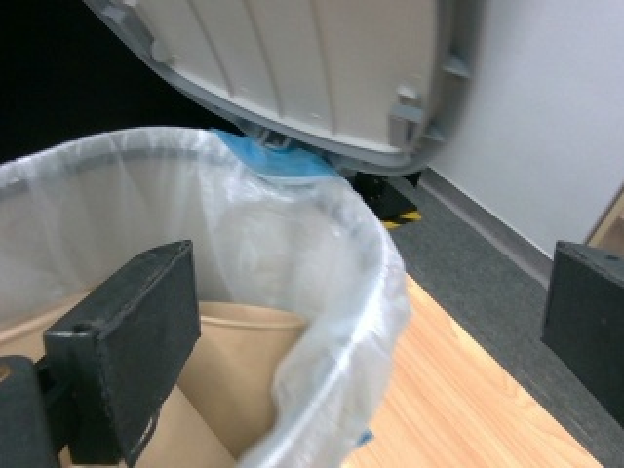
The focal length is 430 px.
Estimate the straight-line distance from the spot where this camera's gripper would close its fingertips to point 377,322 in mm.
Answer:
64

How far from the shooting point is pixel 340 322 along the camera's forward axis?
171 mm

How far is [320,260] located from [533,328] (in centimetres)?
125.8

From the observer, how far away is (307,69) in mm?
184

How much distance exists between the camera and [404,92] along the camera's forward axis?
0.524ft

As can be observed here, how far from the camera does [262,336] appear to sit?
21.3 centimetres

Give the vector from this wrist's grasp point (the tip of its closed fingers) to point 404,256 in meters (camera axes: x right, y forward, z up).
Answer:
(0.312, 1.361, -0.072)

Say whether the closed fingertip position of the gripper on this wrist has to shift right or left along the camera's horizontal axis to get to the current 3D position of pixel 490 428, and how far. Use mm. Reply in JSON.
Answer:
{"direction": "right", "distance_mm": 154}

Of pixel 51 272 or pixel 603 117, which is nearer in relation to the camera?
pixel 51 272

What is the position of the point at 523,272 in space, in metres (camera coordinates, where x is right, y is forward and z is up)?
(0.756, 1.469, -0.136)

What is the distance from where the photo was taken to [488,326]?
1.264 metres

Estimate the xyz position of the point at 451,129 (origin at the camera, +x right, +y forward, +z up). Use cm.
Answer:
(5.3, 15.9, 4.0)

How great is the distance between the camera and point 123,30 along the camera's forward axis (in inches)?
8.49

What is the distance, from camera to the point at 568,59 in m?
1.207

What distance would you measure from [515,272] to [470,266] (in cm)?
16.4

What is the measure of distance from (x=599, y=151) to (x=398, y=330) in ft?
4.406

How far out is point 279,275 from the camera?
269 millimetres

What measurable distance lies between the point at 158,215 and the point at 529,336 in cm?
127.1

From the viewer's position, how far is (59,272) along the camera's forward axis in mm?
254

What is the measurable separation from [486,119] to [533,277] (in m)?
0.591

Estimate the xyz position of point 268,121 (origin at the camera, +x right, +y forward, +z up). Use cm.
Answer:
(-2.4, 23.7, 6.2)

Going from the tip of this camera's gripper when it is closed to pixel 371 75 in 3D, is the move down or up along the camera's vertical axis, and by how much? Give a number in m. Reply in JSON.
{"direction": "up", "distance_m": 0.068}

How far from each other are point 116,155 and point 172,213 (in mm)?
49

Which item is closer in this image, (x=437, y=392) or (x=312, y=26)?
(x=312, y=26)

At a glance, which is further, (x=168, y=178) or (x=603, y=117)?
(x=603, y=117)

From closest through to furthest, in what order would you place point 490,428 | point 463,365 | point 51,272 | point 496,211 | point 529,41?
1. point 51,272
2. point 490,428
3. point 463,365
4. point 529,41
5. point 496,211

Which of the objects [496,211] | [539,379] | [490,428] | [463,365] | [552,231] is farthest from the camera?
[496,211]
